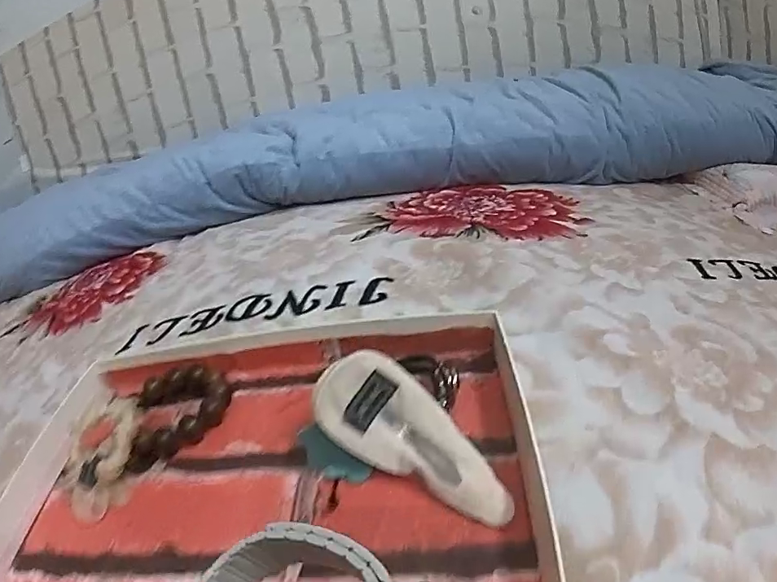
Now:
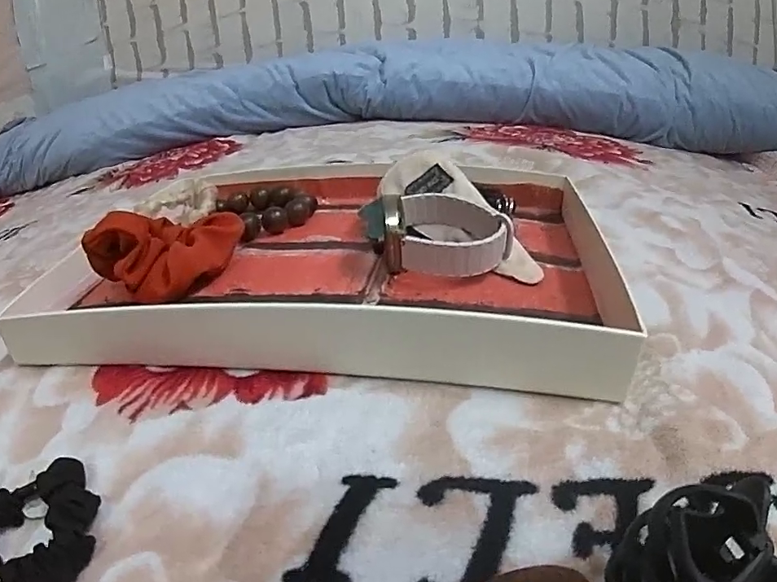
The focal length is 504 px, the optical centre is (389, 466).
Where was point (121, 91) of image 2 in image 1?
[41, 197]
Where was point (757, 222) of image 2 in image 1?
[711, 289]
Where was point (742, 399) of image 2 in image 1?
out of view
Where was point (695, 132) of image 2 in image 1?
[633, 163]
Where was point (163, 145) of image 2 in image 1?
[87, 262]
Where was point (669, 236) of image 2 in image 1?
[615, 367]
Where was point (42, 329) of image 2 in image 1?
out of view
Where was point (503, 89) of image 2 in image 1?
[424, 154]
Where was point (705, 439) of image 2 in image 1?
out of view
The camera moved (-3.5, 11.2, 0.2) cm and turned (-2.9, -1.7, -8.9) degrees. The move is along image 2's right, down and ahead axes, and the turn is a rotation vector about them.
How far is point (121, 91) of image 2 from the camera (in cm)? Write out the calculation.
Same point in image 1: (41, 197)
Lens distortion: too large to triangulate
Depth by eye ≈ 71.9 cm
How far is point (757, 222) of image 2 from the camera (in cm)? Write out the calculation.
Same point in image 1: (711, 289)
Lens distortion: too large to triangulate
Depth by eye ≈ 36.3 cm
